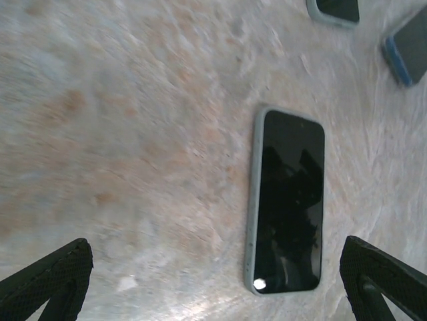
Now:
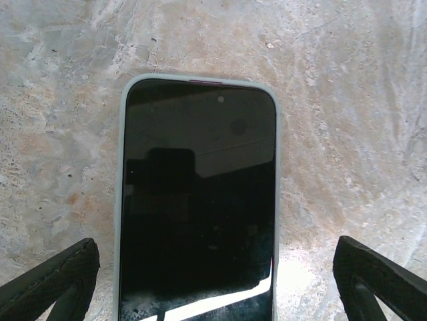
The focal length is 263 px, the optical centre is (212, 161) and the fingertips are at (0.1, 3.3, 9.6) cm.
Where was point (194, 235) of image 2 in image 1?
[289, 194]
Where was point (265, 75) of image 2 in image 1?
[314, 116]
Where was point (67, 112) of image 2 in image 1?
[227, 120]
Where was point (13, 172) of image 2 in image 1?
[201, 149]
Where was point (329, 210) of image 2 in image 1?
[340, 193]
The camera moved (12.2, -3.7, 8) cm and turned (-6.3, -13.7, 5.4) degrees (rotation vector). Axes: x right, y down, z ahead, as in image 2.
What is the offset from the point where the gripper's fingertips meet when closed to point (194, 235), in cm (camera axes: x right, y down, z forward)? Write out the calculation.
Match in image 1: (289, 194)
Lens distortion: small
Corrected for the turn = (289, 194) rotated by (6.3, 13.7, -5.4) degrees = (365, 156)
Shift in x = 365 - 194 = 171 px
Pixels from centre = 365 - 212 = 153 px
Depth = (focal length * move right - pixels from centre * move ahead) / shift = (263 * 12.2 - 153 * 8) / 171 = (3208.6 - 1224) / 171 = 1984.6 / 171 = 11.6 cm
Right of the camera = (x - centre x) * depth / focal length = (194 - 212) * 11.6 / 263 = -0.8 cm
Down from the camera = (y - centre y) * depth / focal length = (235 - 161) * 11.6 / 263 = 3.3 cm
Offset = (right, down, depth) - fingertips = (-0.8, 3.3, 11.6) - (0.1, 3.3, 9.6) = (-0.9, 0.0, 2.0) cm
Between the fingers? no
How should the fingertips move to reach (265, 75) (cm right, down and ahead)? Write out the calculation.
Match in image 1: (314, 116)
Lens distortion: small
Corrected for the turn = (314, 116) rotated by (6.3, 13.7, -5.4) degrees = (393, 63)
Shift in x = 393 - 265 = 128 px
Pixels from centre = 393 - 212 = 181 px
Depth = (focal length * move right - pixels from centre * move ahead) / shift = (263 * 12.2 - 181 * 8) / 128 = (3208.6 - 1448) / 128 = 1760.6 / 128 = 13.8 cm
Right of the camera = (x - centre x) * depth / focal length = (265 - 212) * 13.8 / 263 = 2.8 cm
Down from the camera = (y - centre y) * depth / focal length = (75 - 161) * 13.8 / 263 = -4.5 cm
Offset = (right, down, depth) - fingertips = (2.8, -4.5, 13.8) - (0.1, 3.3, 9.6) = (2.7, -7.8, 4.2) cm
Between the fingers? no
